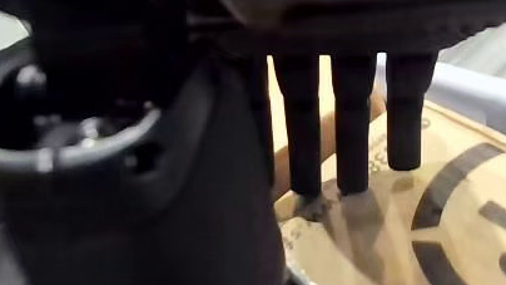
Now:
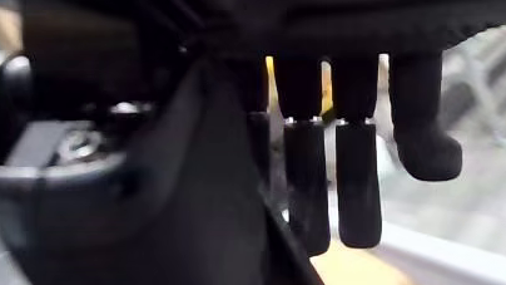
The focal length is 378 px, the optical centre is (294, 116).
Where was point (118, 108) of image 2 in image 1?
moved
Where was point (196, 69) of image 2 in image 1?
on the gripper
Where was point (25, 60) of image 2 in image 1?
moved
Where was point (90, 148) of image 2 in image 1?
moved
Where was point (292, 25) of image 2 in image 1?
on the gripper
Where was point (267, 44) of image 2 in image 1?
on the gripper
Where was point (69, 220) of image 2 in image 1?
on the gripper
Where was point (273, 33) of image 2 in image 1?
on the gripper
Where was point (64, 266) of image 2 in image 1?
on the gripper
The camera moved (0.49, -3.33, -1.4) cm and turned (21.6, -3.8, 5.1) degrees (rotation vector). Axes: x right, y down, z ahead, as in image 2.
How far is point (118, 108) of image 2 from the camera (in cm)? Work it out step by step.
Same point in image 1: it moved, so can't triangulate
Depth by eye ≈ 5.1 cm
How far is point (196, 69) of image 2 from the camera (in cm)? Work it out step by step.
Same point in image 1: it moves with the camera, so can't triangulate
Depth by eye ≈ 5.6 cm
